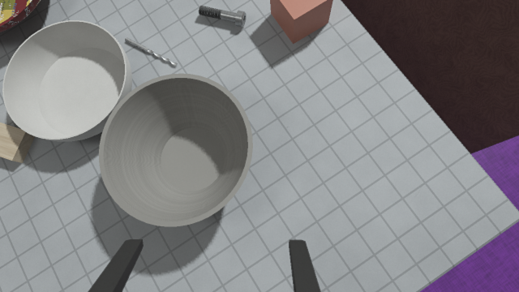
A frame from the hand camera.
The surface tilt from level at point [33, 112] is 61°.
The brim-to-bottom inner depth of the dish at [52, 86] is 2.6 cm.
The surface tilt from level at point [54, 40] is 73°.
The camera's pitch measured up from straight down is 14°.
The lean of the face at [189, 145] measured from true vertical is 90°.
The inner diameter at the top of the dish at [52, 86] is 9.4 cm.
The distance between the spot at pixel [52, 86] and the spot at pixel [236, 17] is 16.4 cm.
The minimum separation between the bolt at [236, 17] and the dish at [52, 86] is 6.9 cm.
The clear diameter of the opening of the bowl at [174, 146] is 9.4 cm.
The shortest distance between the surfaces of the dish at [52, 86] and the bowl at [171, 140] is 1.9 cm.
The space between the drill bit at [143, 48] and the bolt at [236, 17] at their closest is 4.5 cm.
